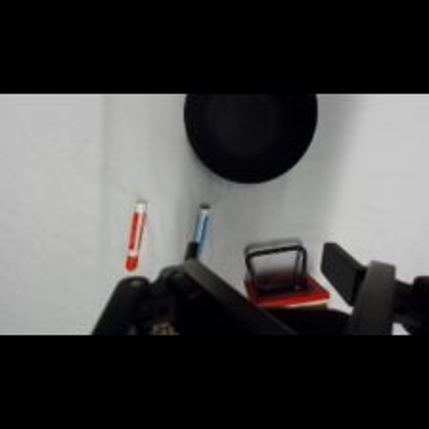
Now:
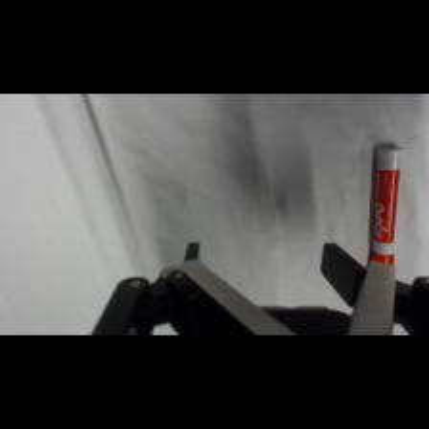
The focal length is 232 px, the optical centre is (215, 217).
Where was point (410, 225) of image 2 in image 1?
[150, 245]
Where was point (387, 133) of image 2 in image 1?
[144, 194]
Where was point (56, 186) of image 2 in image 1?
out of view
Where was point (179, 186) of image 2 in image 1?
[25, 183]
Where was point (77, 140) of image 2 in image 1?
out of view
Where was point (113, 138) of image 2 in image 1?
out of view
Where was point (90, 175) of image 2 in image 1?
out of view
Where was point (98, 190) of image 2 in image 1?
out of view
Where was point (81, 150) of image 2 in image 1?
out of view
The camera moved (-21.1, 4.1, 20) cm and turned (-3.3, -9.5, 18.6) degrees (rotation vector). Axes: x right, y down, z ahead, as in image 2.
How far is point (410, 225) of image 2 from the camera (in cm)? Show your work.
Match in image 1: (150, 245)
Lens distortion: small
With the camera's turn undone = (150, 245) rotated by (3.3, 9.5, -18.6) degrees = (199, 244)
Shift in x = 199 - 410 = -211 px
Pixels from centre = 199 - 215 = -16 px
Depth = (focal length * move right - pixels from centre * move ahead) / shift = (232 * (-21.1) - (-16) * 20) / (-211) = (-4895.2 - (-320)) / (-211) = -4575.2 / (-211) = 21.7 cm
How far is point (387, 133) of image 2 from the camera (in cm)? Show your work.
Match in image 1: (144, 194)
Lens distortion: small
With the camera's turn undone = (144, 194) rotated by (3.3, 9.5, -18.6) degrees = (178, 199)
Shift in x = 178 - 387 = -209 px
Pixels from centre = 178 - 215 = -37 px
Depth = (focal length * move right - pixels from centre * move ahead) / shift = (232 * (-21.1) - (-37) * 20) / (-209) = (-4895.2 - (-740)) / (-209) = -4155.2 / (-209) = 19.9 cm
